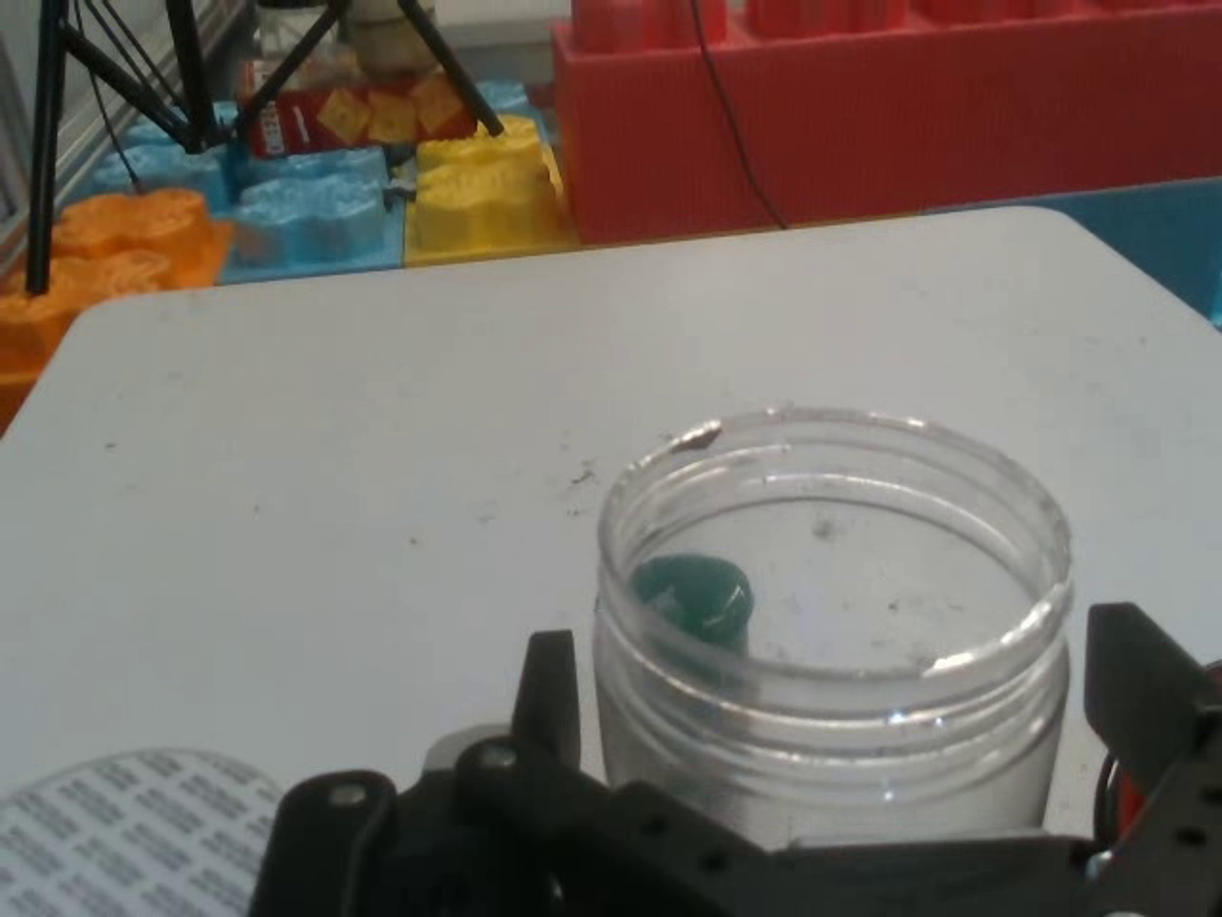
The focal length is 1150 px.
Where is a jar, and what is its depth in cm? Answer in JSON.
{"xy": [881, 702], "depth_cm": 12.9}
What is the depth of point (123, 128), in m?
1.14
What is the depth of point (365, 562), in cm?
43.9
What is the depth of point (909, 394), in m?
0.53
